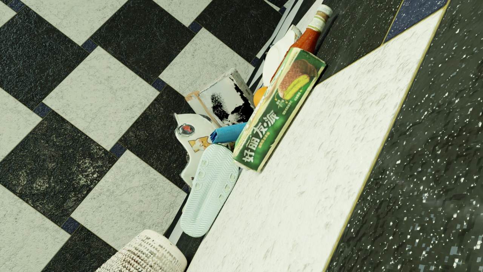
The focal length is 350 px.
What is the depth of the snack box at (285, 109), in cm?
67.8
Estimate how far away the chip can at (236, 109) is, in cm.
127.6
